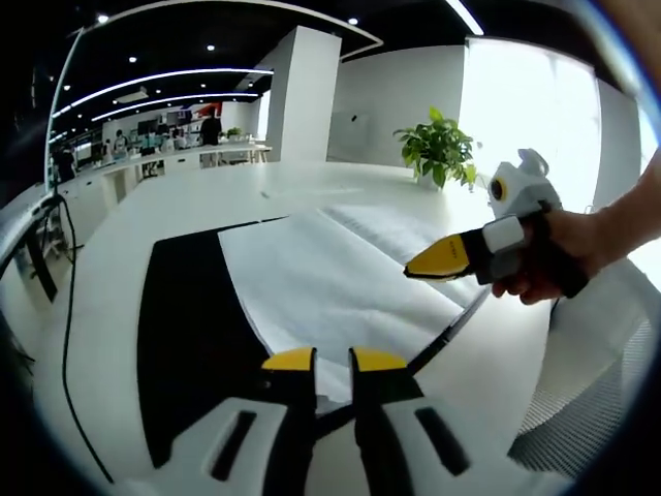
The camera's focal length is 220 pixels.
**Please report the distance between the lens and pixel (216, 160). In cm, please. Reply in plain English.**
In this image, the depth of pixel (216, 160) is roughly 348.0 centimetres.

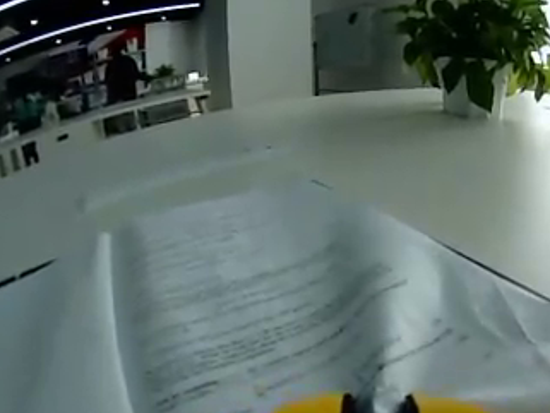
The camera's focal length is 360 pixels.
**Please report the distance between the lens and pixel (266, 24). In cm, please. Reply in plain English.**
In this image, the depth of pixel (266, 24) is roughly 260.6 centimetres.

